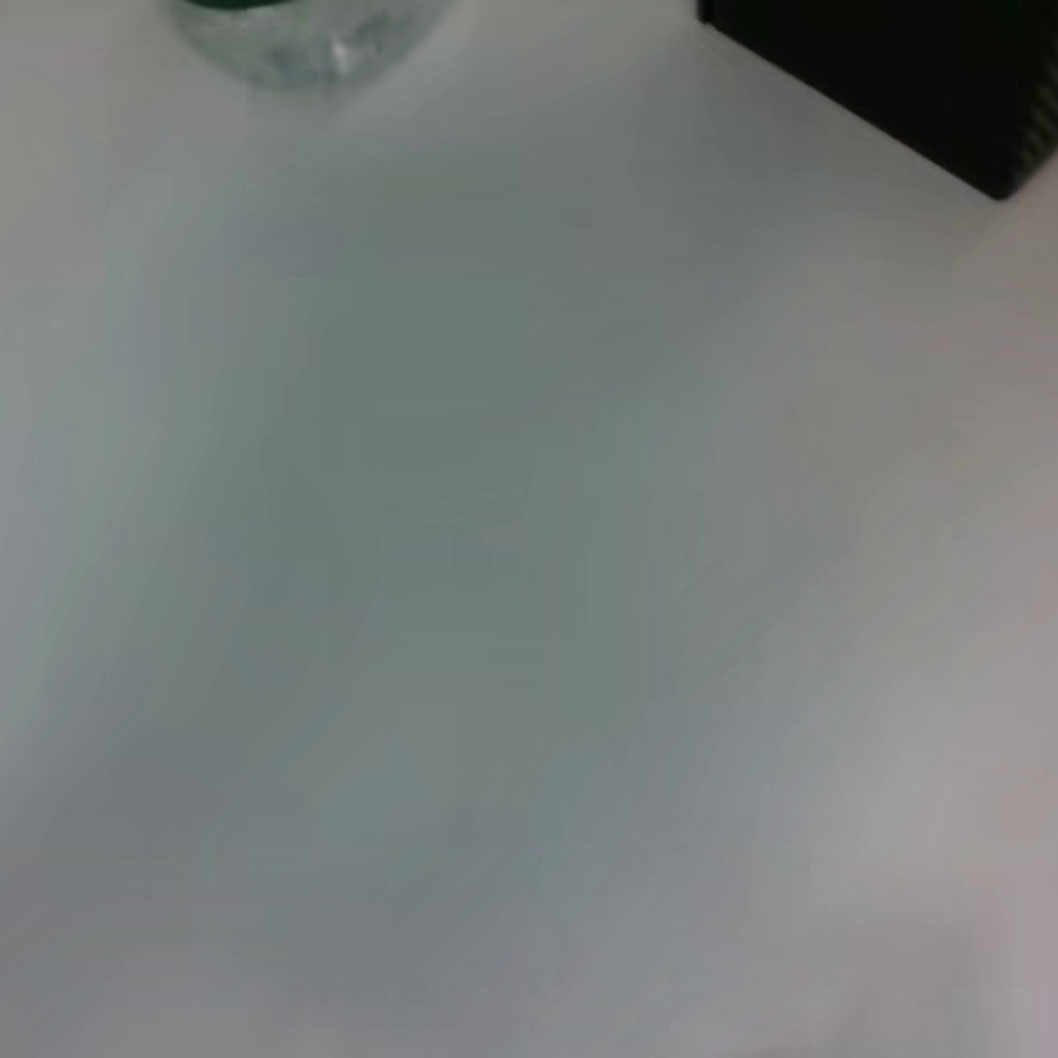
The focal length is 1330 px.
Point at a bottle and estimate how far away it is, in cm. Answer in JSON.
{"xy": [287, 45], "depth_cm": 26.4}
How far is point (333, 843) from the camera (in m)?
0.223
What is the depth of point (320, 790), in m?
0.227
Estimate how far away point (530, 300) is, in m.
0.249
